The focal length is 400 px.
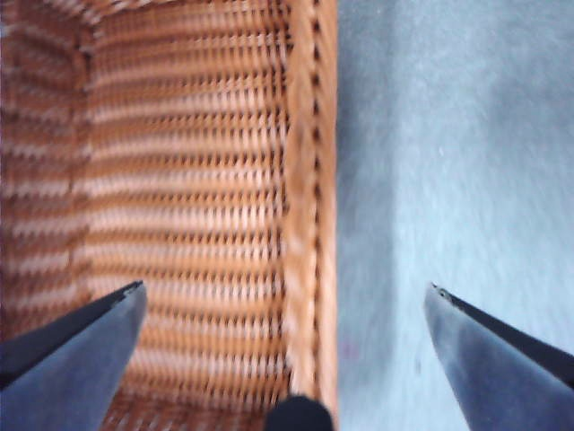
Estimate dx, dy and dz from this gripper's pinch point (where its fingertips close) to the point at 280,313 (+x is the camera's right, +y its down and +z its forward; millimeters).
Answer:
(-8, 30, 94)

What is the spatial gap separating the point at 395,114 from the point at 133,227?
0.535 feet

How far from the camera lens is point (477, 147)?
0.202 metres

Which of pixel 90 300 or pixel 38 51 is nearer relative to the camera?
pixel 38 51

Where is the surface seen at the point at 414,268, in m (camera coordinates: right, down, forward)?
(0.063, 0.028, 0.213)

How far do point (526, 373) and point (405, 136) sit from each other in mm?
157

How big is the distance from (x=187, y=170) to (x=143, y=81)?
0.189 feet

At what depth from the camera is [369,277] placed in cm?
21.9

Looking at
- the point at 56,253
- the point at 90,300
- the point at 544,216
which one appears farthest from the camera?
the point at 90,300

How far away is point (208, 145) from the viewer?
22.8cm

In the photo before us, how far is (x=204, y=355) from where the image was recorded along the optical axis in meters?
0.084

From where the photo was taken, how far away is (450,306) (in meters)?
0.099

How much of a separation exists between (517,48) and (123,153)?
0.712 feet

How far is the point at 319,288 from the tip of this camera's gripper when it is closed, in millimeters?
41

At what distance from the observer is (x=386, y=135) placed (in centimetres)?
21.2

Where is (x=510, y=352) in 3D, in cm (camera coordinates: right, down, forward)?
(4.0, 2.5, 7.4)

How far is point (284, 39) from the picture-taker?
214mm

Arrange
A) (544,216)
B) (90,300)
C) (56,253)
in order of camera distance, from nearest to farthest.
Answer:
(544,216), (56,253), (90,300)

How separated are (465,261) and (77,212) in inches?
8.59

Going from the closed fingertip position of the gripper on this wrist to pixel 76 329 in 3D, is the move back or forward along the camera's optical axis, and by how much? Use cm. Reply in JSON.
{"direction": "back", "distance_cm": 5.6}

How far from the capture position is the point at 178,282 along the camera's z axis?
9.40 inches

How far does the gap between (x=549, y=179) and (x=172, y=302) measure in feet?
0.693

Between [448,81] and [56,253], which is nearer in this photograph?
[448,81]

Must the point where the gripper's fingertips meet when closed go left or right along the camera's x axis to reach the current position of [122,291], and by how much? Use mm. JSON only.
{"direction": "left", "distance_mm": 42}

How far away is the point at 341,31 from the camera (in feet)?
0.700

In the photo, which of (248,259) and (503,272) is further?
(248,259)

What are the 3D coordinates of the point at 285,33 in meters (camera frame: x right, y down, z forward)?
(-0.004, -0.095, 0.214)
